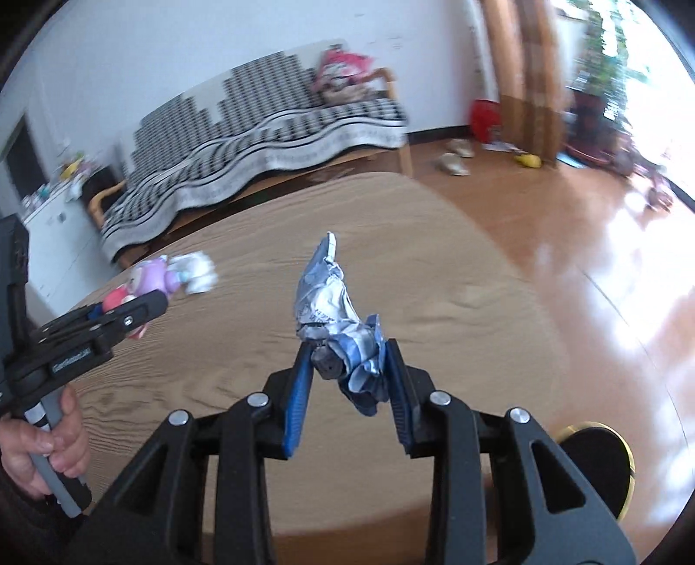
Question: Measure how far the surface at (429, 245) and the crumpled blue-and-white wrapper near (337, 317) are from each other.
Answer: 218 millimetres

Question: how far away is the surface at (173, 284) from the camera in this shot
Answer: 165 millimetres

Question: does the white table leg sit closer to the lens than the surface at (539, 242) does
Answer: No white table leg in this image

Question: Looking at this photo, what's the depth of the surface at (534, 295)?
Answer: 228 millimetres

